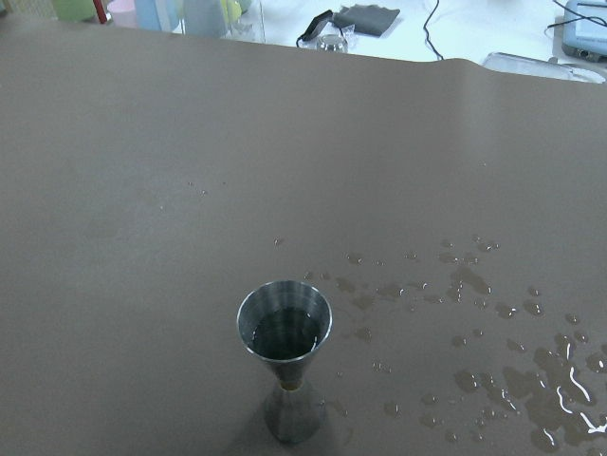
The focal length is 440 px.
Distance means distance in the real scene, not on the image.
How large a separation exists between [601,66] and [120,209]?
86.5 cm

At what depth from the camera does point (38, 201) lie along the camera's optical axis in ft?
1.51

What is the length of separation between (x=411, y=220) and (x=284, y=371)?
24.6 centimetres

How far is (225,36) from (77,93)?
28.4 centimetres

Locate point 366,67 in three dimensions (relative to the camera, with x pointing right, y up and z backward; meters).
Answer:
(0.089, 0.232, -0.630)

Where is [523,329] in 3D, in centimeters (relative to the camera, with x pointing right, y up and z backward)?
(16.8, -7.6, -33.8)

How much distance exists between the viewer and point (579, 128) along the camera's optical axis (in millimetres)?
510

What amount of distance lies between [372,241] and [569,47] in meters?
0.71

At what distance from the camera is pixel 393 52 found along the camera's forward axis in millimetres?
879

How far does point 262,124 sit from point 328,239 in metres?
0.20

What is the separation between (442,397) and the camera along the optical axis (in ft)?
1.00

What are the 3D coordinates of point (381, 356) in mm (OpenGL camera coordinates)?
(58, -93, -327)

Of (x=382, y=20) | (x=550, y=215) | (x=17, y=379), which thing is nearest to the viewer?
(x=17, y=379)

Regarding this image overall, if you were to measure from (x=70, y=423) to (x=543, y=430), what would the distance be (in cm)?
31.7

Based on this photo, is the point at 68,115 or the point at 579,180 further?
the point at 68,115

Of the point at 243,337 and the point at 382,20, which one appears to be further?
the point at 382,20

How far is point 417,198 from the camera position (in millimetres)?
442

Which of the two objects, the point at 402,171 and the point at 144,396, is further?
the point at 402,171

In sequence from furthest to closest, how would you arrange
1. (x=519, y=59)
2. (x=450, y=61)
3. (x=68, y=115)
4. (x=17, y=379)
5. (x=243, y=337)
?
(x=519, y=59)
(x=450, y=61)
(x=68, y=115)
(x=17, y=379)
(x=243, y=337)

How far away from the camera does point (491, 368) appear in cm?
31.8

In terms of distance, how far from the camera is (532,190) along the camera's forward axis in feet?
1.45

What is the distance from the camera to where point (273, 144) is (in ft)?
1.68

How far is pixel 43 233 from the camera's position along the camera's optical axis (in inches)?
16.90
